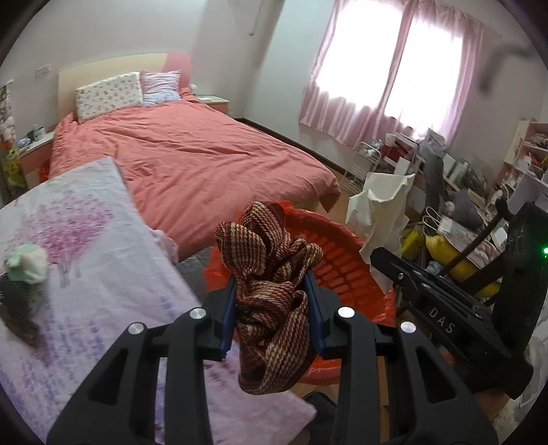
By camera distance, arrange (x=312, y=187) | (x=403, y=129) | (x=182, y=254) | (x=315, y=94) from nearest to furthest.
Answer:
(x=182, y=254) < (x=312, y=187) < (x=403, y=129) < (x=315, y=94)

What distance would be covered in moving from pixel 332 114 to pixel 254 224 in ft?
7.943

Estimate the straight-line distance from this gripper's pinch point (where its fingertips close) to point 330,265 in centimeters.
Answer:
29.2

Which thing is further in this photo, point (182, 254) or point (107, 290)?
point (182, 254)

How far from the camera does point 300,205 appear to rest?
3.283 feet

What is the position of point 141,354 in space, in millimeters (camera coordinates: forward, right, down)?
(49, -43, 43)

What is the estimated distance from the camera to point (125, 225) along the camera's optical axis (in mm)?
237

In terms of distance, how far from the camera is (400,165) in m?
1.462

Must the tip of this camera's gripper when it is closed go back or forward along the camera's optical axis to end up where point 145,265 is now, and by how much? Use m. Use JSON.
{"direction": "forward", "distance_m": 0.075}

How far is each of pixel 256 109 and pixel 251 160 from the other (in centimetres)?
221.1

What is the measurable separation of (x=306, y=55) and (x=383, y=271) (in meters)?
2.793

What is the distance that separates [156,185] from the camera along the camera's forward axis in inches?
27.47

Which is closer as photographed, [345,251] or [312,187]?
[345,251]

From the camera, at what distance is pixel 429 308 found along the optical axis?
82mm

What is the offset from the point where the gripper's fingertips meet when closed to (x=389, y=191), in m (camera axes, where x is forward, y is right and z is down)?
(0.019, 0.094, -0.061)

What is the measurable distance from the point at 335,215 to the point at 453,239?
3.437ft

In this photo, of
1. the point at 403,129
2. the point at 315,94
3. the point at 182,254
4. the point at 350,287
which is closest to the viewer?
the point at 350,287

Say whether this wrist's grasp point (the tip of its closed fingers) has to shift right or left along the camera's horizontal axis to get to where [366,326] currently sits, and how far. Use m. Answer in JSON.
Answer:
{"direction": "right", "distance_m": 0.035}

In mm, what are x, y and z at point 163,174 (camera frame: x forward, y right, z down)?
(768, -449, -203)

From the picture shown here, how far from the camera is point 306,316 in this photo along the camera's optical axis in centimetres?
9.1

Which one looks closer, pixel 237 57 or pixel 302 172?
pixel 302 172

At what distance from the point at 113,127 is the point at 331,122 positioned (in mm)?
2139

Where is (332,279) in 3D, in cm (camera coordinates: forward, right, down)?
(39.9, 11.9, 11.1)

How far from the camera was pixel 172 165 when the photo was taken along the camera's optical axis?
833mm

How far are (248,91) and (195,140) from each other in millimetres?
2172

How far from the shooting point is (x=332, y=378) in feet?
0.574

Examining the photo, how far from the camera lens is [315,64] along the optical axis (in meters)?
1.881
